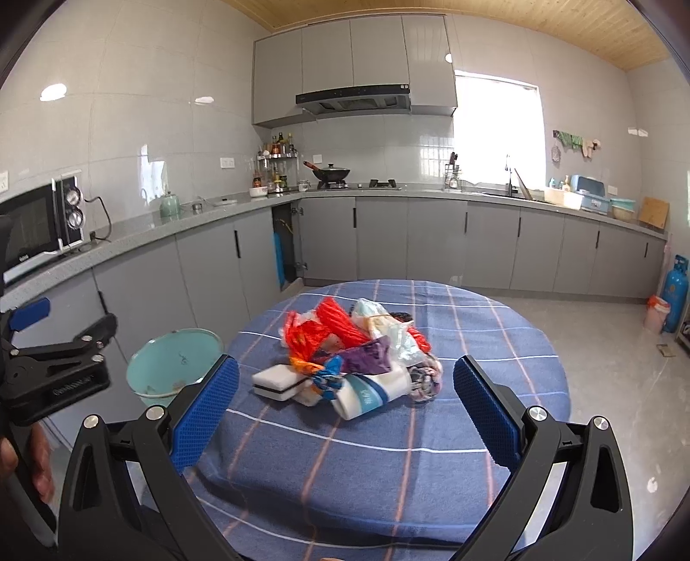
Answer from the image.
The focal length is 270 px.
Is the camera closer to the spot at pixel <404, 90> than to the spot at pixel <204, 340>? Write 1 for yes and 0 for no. 0
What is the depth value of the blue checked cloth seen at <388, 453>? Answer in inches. The camera depth at the blue checked cloth seen at <388, 453> is 9in.
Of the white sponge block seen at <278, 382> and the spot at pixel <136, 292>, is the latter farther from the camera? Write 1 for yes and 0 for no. 1
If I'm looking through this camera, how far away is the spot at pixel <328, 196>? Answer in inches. Along the camera's viewing axis, the spot at pixel <328, 196> is 75in out.
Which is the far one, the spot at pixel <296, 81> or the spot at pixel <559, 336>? Depth comparison of the spot at pixel <296, 81> and the spot at pixel <559, 336>: the farther is the spot at pixel <296, 81>.
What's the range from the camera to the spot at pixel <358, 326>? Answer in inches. From the lens, the spot at pixel <358, 326> is about 15in away.
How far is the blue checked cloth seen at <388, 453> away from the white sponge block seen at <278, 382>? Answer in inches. distance from the blue checked cloth seen at <388, 453> to the white sponge block seen at <278, 382> is roughly 6in
